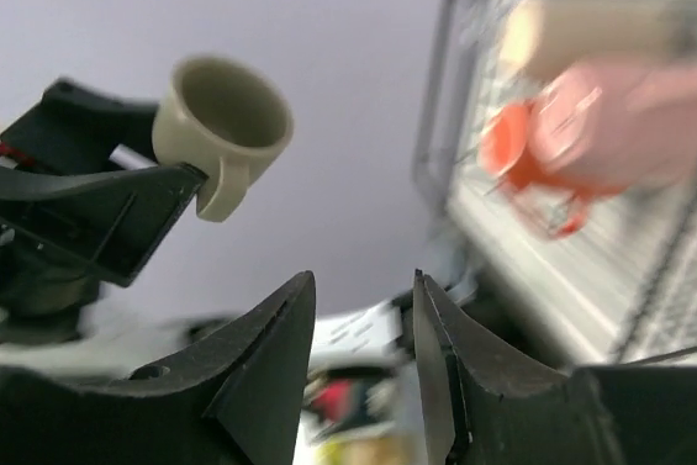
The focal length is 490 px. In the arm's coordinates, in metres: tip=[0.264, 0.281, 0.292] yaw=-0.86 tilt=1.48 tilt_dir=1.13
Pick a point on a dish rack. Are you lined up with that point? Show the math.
Dish rack: pixel (656, 281)
Where the gripper would land if lowered vertically: right of the picture
Gap right in the picture ≈ -0.182 m
Gap up in the picture ≈ 0.035 m
Picture right, in the arm's axes = (cos(yaw), sin(yaw)) = (cos(-0.86), sin(-0.86)) = (0.652, -0.758)
Picture up, in the arm's axes = (-sin(yaw), cos(yaw)) = (0.758, 0.652)
Move = gap right × picture right + gap up × picture up = -0.182 × (0.652, -0.758) + 0.035 × (0.758, 0.652) = (-0.092, 0.161) m
Goal = tip + move = (0.264, 0.281) + (-0.092, 0.161) = (0.172, 0.442) m
Distance to move = √((-0.092)² + 0.161²) = 0.185 m
Lined up (within 0.02 m)? 0.185 ≥ 0.02, so no
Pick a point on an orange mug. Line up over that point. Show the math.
Orange mug: pixel (506, 157)
Where the gripper would land if lowered vertically: right of the picture
Gap right in the picture ≈ -0.175 m
Gap up in the picture ≈ 0.127 m
Picture right, in the arm's axes = (cos(yaw), sin(yaw)) = (cos(-0.86), sin(-0.86)) = (0.652, -0.758)
Picture up, in the arm's axes = (-sin(yaw), cos(yaw)) = (0.758, 0.652)
Move = gap right × picture right + gap up × picture up = -0.175 × (0.652, -0.758) + 0.127 × (0.758, 0.652) = (-0.018, 0.215) m
Goal = tip + move = (0.264, 0.281) + (-0.018, 0.215) = (0.246, 0.496) m
Distance to move = √((-0.018)² + 0.215²) = 0.216 m
Lined up before the move (within 0.02 m)? 0.216 ≥ 0.02, so no
